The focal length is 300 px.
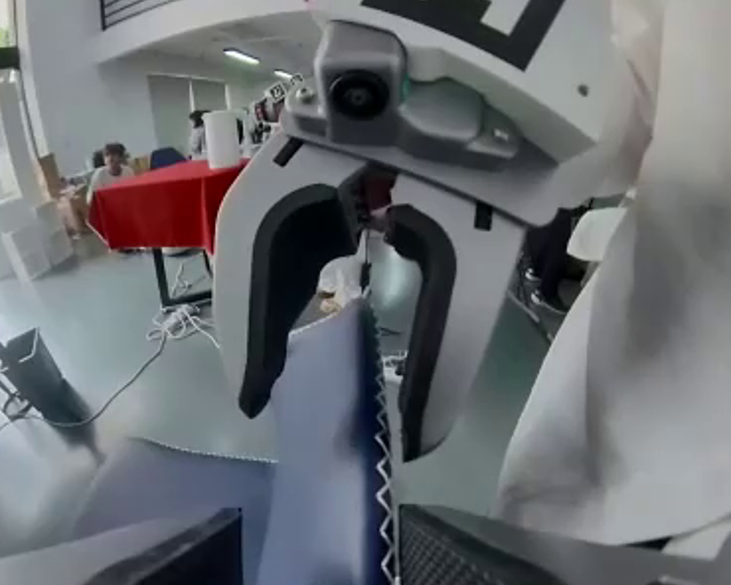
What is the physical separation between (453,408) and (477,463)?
1059mm

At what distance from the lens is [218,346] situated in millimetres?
1310

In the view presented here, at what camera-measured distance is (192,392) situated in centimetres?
105.7

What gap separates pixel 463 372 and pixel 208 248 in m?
1.224

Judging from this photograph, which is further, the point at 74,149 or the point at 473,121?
the point at 74,149

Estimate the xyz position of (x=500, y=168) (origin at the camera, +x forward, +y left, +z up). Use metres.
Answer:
(0.121, -0.056, 0.052)

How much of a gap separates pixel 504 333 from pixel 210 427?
5.171ft

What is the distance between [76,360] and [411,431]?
6.064 ft

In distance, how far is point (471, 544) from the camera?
53 millimetres

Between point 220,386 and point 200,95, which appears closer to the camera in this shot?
point 220,386

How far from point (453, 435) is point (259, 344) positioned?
1118 millimetres

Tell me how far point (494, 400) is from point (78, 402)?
1879 millimetres

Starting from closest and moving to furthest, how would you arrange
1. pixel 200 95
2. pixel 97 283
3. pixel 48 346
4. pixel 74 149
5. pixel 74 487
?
pixel 74 487 → pixel 48 346 → pixel 97 283 → pixel 74 149 → pixel 200 95

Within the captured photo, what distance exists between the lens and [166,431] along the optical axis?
2.875 ft

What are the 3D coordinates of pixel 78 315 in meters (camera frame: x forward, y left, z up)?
(1.448, 1.883, -0.052)

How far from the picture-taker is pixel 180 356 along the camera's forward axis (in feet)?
4.009

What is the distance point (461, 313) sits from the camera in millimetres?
116

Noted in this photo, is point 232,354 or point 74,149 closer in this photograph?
point 232,354

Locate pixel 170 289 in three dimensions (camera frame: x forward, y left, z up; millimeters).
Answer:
(1742, 1278, 67)

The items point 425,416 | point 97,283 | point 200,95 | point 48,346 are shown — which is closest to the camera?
point 425,416

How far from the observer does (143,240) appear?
1164mm

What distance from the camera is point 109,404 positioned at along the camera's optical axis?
0.927m

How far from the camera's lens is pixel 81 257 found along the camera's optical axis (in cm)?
225.0
